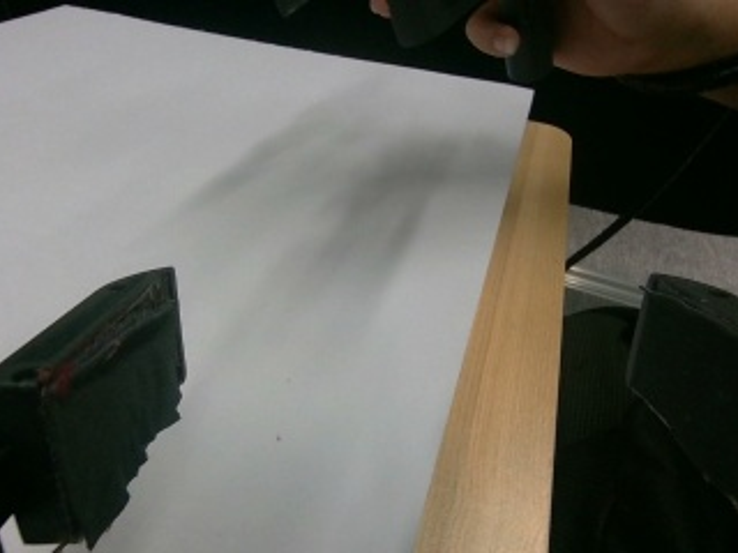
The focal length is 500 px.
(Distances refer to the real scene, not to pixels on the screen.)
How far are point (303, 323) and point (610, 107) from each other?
3.557ft

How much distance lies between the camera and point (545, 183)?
361mm

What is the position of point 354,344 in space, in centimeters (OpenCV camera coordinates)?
(-0.6, 2.7, 20.3)

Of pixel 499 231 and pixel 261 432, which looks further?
pixel 499 231

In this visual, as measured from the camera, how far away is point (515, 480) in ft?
0.601

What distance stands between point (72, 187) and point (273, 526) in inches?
8.74

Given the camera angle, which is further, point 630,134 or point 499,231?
point 630,134

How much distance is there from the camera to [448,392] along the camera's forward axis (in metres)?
0.188

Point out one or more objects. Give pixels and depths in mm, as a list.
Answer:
- white sheet (160, 173): 291 mm
- wooden edge strip (499, 346): 233 mm

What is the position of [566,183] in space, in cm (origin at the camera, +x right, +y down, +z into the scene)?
(14.4, -6.8, 36.7)

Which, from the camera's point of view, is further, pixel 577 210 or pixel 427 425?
pixel 577 210

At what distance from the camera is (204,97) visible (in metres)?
0.380

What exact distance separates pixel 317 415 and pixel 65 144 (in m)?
0.254

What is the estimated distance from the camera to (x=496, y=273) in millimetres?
274

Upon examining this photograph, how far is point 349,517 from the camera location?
0.149 m

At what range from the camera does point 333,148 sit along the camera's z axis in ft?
1.094

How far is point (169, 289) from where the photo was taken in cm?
8.9

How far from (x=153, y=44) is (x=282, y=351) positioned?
403 millimetres
